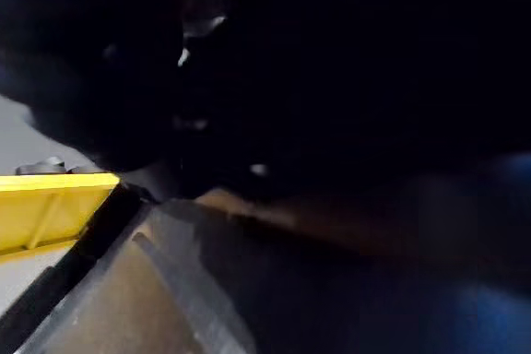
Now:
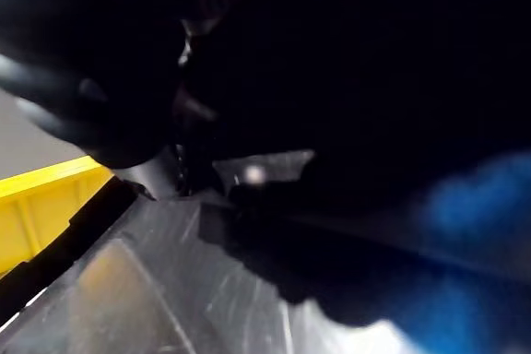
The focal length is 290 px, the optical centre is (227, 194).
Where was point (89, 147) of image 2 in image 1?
on the gripper
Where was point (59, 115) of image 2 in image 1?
on the gripper
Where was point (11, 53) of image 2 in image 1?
on the gripper
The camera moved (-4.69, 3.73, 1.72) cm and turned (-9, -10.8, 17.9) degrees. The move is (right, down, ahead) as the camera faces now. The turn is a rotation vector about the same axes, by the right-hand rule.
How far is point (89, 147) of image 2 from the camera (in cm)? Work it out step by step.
In image 1: it moves with the camera, so can't triangulate
Depth by eye ≈ 8.1 cm
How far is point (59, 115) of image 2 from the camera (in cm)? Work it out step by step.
In image 1: it moves with the camera, so can't triangulate
Depth by eye ≈ 6.9 cm
